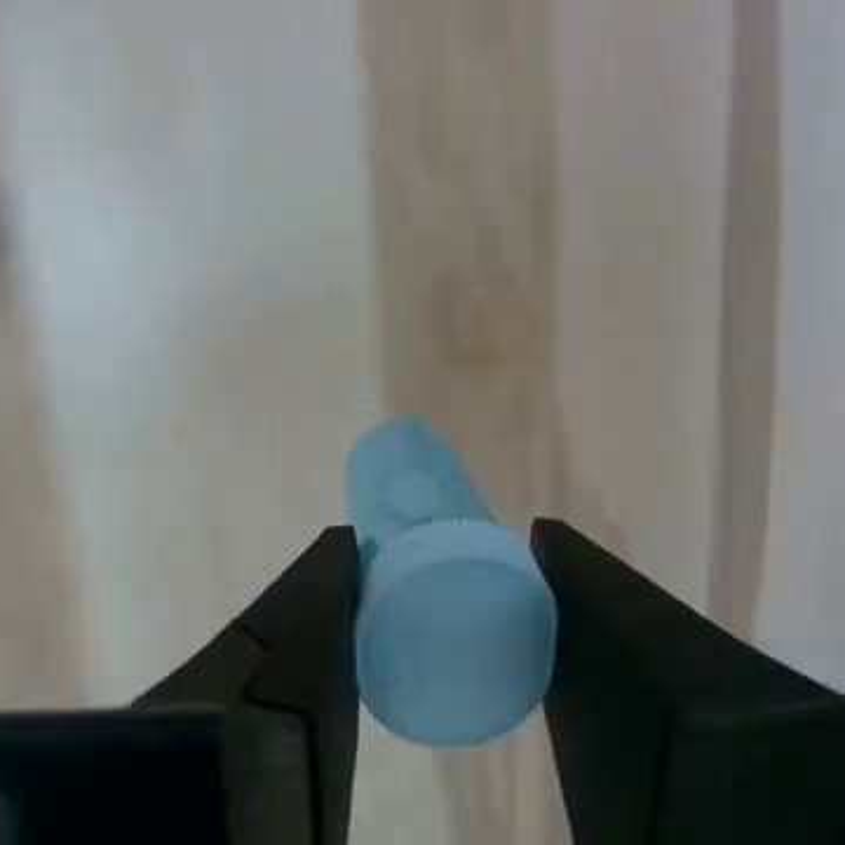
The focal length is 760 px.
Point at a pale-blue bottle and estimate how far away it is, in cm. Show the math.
Position in the image: (442, 613)
Endpoints: (363, 586), (544, 577)
Span in pixels = √((544 − 363)² + (586 − 577)²) = 181 px
True span ≈ 2.1 cm
Depth = focal length × true span / span in pixels = 760 × 2.1 / 181 = 8.8 cm
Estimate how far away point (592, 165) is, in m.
0.192
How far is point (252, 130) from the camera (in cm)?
18.5
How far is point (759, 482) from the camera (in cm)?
21.5
